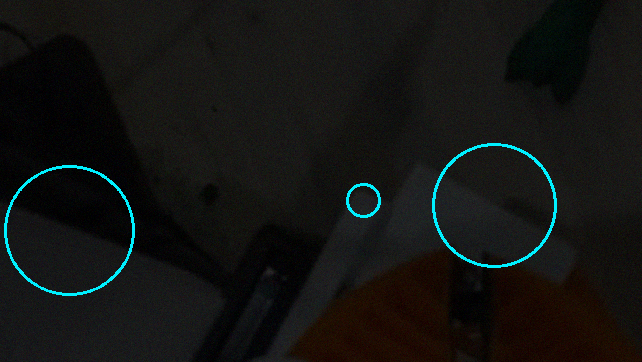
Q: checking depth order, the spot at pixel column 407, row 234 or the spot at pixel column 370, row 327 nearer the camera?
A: The spot at pixel column 370, row 327.
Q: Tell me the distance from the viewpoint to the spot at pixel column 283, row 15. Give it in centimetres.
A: 44.5 cm.
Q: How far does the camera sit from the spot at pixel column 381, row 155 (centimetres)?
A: 42.4 cm.
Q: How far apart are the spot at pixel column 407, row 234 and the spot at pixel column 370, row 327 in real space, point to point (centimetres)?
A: 8.6 cm.
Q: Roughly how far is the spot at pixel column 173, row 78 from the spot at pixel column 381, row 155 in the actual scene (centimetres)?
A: 11.8 cm.
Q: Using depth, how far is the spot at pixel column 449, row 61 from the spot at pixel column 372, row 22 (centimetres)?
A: 4.4 cm.
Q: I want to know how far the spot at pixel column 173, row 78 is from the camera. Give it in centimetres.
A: 46.4 cm.
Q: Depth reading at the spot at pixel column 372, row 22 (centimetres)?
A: 42.9 cm.
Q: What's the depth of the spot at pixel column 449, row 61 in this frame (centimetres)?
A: 41.5 cm.
